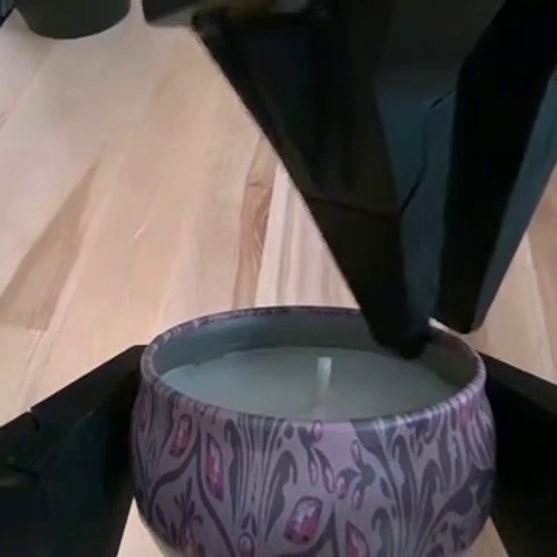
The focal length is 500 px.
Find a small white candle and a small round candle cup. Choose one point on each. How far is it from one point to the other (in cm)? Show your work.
Small white candle: at (287, 381), depth ≈ 9.9 cm
Small round candle cup: at (338, 466), depth ≈ 6.4 cm
Offset in the image plane ≈ 0.6 cm
Depth offset = 9.9 - 6.4 = 3.5 cm
Straight-line distance = √(offset in the image plane² + depth offset²) = √(0.6² + 3.5²) = 3.6 cm
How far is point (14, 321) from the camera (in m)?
0.234
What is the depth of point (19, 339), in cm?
22.9
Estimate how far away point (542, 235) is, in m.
0.249
